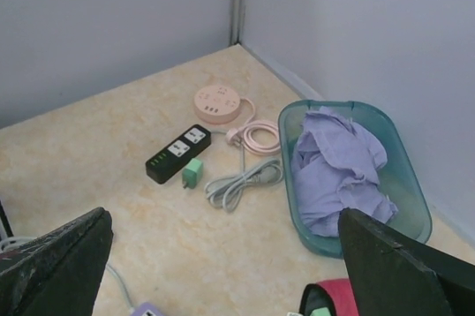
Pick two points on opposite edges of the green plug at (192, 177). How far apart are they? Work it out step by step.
True size ≈ 5.8 cm
Opposite edges: (192, 159), (192, 188)
Size in the image = 188 - 159 = 29 px
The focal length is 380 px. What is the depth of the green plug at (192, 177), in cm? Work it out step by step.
Depth = focal length × true size / size in the image = 380 × 5.8 / 29 = 76.0 cm
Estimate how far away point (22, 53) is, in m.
0.811
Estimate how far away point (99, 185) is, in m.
0.761
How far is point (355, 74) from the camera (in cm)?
84.1
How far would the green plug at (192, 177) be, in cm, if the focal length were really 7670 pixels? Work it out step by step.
Depth = focal length × true size / size in the image = 7670 × 5.8 / 29 = 1534.0 cm
